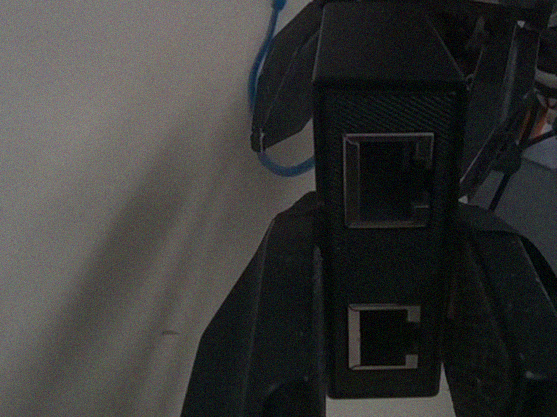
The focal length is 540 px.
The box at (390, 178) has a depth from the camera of 7.6 centimetres.
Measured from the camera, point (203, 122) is 30.7 centimetres away.
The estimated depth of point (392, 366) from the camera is 8.8 centimetres.
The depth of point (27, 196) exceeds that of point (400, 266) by 15.2 centimetres.
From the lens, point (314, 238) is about 8.0 centimetres away.
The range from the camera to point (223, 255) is 24.9 centimetres.
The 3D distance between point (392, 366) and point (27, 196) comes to 19.1 centimetres.
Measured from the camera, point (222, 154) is 29.4 centimetres away.
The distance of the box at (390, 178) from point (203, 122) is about 24.3 centimetres.
